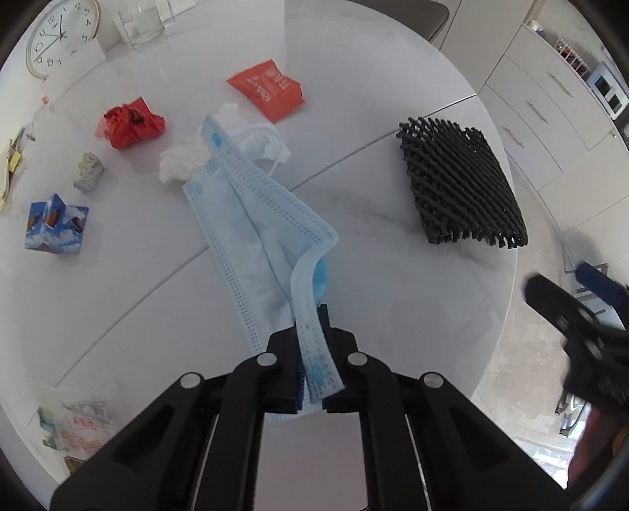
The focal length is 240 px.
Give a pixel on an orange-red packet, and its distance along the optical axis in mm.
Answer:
(267, 89), 183 mm

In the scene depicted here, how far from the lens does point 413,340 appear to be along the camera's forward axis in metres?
0.151

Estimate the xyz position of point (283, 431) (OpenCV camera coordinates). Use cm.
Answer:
(-1.7, 11.6, 13.0)

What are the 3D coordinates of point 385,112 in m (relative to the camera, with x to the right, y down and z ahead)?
(0.078, -0.146, 0.207)

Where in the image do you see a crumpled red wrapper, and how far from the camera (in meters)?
(131, 124), 0.160 meters

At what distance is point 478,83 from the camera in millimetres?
1007

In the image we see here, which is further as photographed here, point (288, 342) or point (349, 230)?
point (349, 230)

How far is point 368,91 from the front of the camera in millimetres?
216

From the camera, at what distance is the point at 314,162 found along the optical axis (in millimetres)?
184

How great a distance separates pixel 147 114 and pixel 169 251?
14.4cm

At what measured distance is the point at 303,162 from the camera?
0.601 feet

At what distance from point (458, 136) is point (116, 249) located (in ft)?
1.041

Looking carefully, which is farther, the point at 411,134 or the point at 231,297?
the point at 411,134

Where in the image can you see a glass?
[140, 23]

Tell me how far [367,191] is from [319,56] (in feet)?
0.718

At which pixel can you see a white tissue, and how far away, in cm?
(184, 157), 15.3 cm

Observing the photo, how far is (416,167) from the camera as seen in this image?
166 mm

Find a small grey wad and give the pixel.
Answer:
(89, 173)

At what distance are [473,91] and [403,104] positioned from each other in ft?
0.606

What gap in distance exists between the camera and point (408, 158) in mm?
169

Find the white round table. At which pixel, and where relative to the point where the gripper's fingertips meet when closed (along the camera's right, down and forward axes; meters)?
(393, 295), offset (0.058, -0.008, 0.028)

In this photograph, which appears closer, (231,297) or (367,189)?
(231,297)

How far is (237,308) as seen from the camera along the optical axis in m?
0.151
